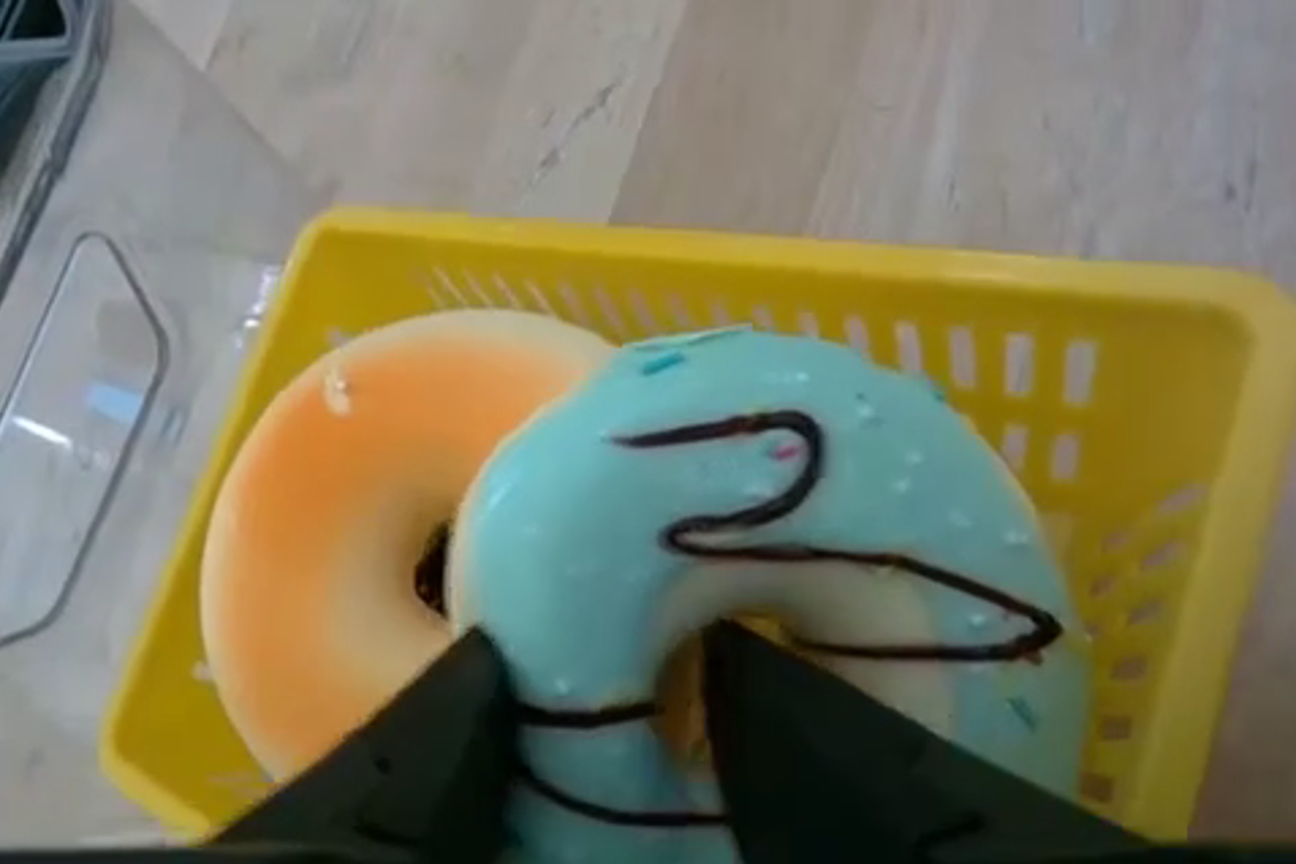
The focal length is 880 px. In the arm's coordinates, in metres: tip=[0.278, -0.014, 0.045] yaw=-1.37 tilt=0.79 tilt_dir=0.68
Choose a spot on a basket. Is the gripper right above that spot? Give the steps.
Basket: at (1166, 300)
Where the gripper would land: (602, 651)
Gap right in the image ≈ 0.066 m
Gap up in the image ≈ 0.033 m
Image right, in the arm's axes = (cos(yaw), sin(yaw)) = (cos(-1.37), sin(-1.37)) = (0.199, -0.980)
Image up, in the arm's axes = (-sin(yaw), cos(yaw)) = (0.980, 0.199)
Move = gap right × image right + gap up × image up = 0.066 × (0.199, -0.980) + 0.033 × (0.980, 0.199) = (0.045, -0.058) m
Goal = tip + move = (0.278, -0.014) + (0.045, -0.058) = (0.323, -0.072) m
Length of the move = √(0.045² + (-0.058)²) = 0.073 m
Lined up (within 0.02 m)? 0.073 ≥ 0.02, so no
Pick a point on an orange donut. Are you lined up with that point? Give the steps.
Orange donut: at (335, 544)
Where the gripper would land: (602, 651)
Gap right in the image ≈ -0.040 m
Gap up in the image ≈ 0.018 m
Image right, in the arm's axes = (cos(yaw), sin(yaw)) = (cos(-1.37), sin(-1.37)) = (0.199, -0.980)
Image up, in the arm's axes = (-sin(yaw), cos(yaw)) = (0.980, 0.199)
Move = gap right × image right + gap up × image up = -0.040 × (0.199, -0.980) + 0.018 × (0.980, 0.199) = (0.010, 0.043) m
Goal = tip + move = (0.278, -0.014) + (0.010, 0.043) = (0.288, 0.029) m
Length of the move = √(0.010² + 0.043²) = 0.044 m
Lined up (within 0.02 m)? 0.044 ≥ 0.02, so no
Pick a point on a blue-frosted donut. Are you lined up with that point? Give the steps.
Blue-frosted donut: at (786, 517)
Where the gripper would land: (602, 651)
Gap right in the image ≈ 0.025 m
Gap up in the image ≈ 0.009 m
Image right, in the arm's axes = (cos(yaw), sin(yaw)) = (cos(-1.37), sin(-1.37)) = (0.199, -0.980)
Image up, in the arm's axes = (-sin(yaw), cos(yaw)) = (0.980, 0.199)
Move = gap right × image right + gap up × image up = 0.025 × (0.199, -0.980) + 0.009 × (0.980, 0.199) = (0.014, -0.023) m
Goal = tip + move = (0.278, -0.014) + (0.014, -0.023) = (0.292, -0.037) m
Length of the move = √(0.014² + (-0.023)²) = 0.027 m
Lined up (within 0.02 m)? 0.027 ≥ 0.02, so no
